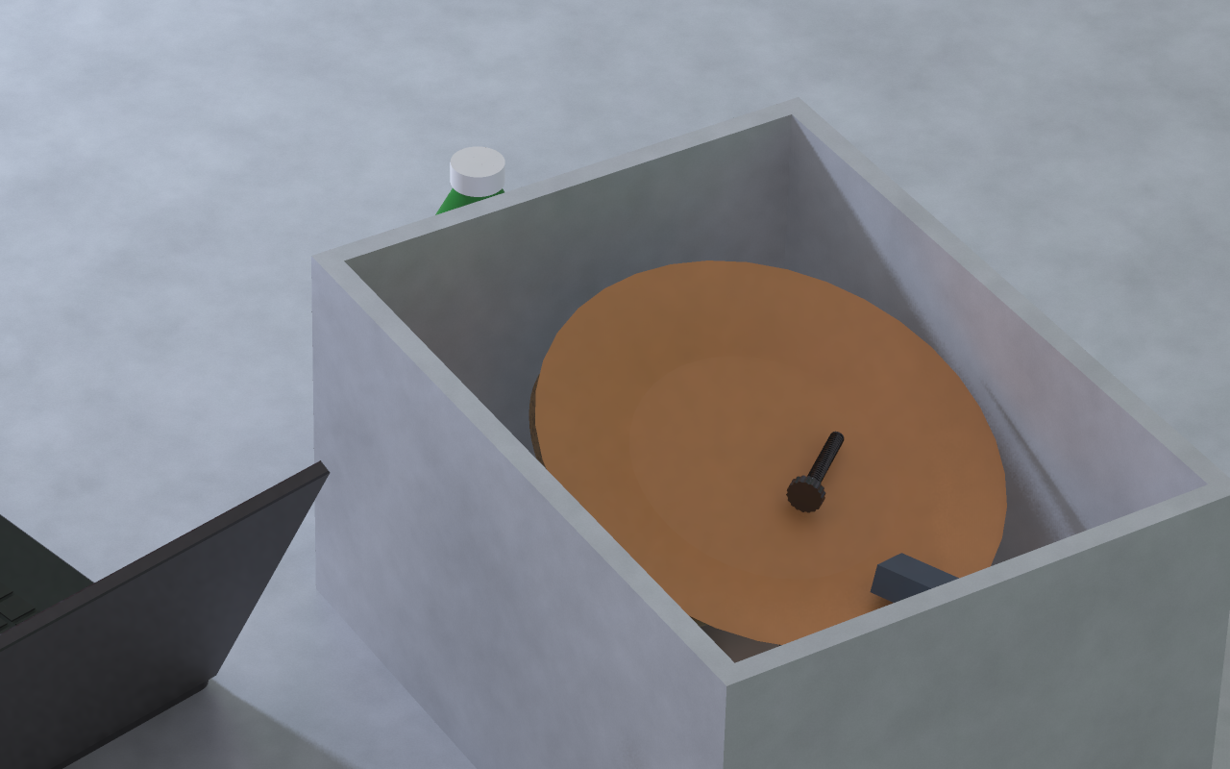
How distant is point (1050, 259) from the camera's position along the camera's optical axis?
318.5 centimetres

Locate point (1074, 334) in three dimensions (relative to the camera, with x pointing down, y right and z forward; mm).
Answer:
(-29, 266, 3125)

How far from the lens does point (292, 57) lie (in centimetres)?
334.1

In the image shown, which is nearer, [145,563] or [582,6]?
[145,563]

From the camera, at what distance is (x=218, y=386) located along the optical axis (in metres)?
3.066

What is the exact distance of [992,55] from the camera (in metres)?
3.360

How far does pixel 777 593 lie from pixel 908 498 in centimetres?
10.7

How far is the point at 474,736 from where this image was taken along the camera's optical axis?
2795 mm

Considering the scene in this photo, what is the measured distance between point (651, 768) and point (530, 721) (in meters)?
0.124

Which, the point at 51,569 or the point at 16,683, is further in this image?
the point at 51,569

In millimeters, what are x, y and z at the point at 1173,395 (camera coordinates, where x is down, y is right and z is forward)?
(6, 318, 3079)

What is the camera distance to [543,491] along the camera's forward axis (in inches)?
103.72

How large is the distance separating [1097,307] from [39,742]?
2.429 ft

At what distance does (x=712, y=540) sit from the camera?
2711mm

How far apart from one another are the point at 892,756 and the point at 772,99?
2.586 feet

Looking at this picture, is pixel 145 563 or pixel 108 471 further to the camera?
pixel 108 471

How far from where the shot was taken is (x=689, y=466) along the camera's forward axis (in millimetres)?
2738
